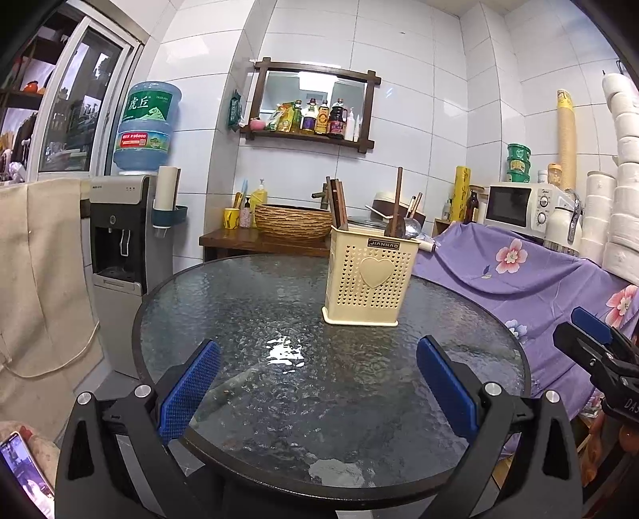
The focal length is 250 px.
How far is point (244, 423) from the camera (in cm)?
18.8
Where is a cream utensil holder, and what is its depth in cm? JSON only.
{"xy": [369, 265], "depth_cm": 37.5}
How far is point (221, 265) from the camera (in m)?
0.62
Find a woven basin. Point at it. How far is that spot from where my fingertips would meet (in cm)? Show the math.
Where the fingertips would meet: pixel (318, 332), depth ≈ 13.1 cm
Woven basin: pixel (287, 222), depth ≈ 100.0 cm
Ahead = object depth − fingertip depth = 100.0 − 13.1 = 86.9 cm
Right of the fingertips ≈ -13.1 cm
Down from the fingertips ≈ -22.5 cm
Total distance = √(ahead² + right² + down²) = √(86.9² + (-13.1)² + (-22.5)²) = 90.7 cm
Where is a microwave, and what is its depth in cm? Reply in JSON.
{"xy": [522, 208], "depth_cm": 80.9}
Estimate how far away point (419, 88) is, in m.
1.21
